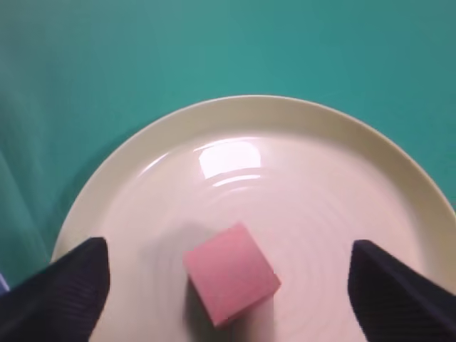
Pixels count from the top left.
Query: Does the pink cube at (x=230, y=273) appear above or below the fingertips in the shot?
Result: The pink cube at (x=230, y=273) appears below the fingertips in the shot.
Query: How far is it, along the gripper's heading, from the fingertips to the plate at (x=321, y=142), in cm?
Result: 8.9 centimetres ahead.
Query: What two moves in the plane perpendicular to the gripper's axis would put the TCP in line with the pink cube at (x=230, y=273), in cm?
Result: Shift 0.2 centimetres to the right and 2.6 centimetres down.
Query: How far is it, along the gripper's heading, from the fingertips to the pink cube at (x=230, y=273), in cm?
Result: 0.8 centimetres ahead.
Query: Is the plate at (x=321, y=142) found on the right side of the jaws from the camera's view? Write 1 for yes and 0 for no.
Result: 1
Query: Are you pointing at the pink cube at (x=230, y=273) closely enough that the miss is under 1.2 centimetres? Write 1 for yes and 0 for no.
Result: 0
